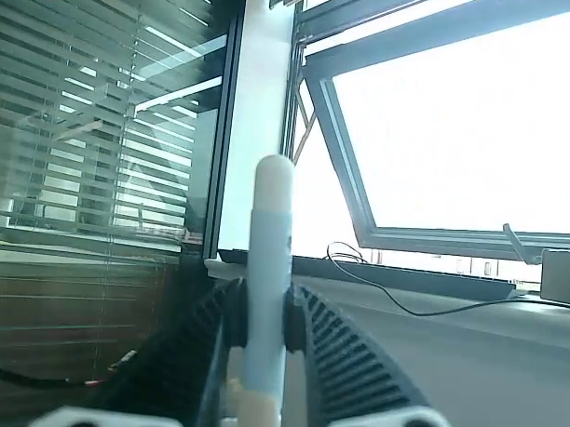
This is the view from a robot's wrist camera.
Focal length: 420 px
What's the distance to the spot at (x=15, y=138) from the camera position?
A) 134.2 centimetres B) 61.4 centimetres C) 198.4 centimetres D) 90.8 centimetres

B)

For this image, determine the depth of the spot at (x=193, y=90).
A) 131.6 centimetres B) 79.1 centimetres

B)

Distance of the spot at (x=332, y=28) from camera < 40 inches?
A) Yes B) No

A)

